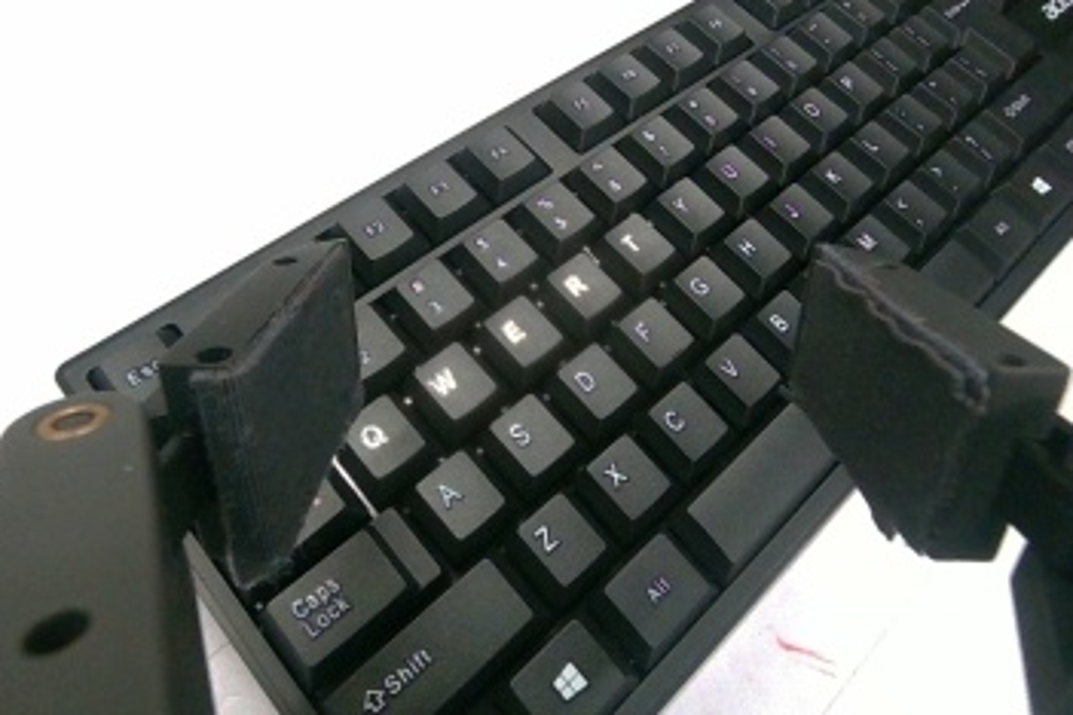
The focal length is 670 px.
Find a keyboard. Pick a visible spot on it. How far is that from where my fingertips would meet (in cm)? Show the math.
Where the fingertips would meet: at (561, 319), depth ~ 10.8 cm
Keyboard: at (588, 481), depth ~ 13.5 cm
Forward = object depth - fingertip depth = 13.5 - 10.8 = 2.7 cm
Right of the fingertips ~ 0.7 cm
Down from the fingertips ~ 3.2 cm
Distance = sqrt(forward**2 + right**2 + down**2) = sqrt(2.7**2 + 0.7**2 + 3.2**2) = 4.2 cm
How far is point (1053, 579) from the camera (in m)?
0.07
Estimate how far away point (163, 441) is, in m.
0.07
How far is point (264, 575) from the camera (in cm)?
8.1
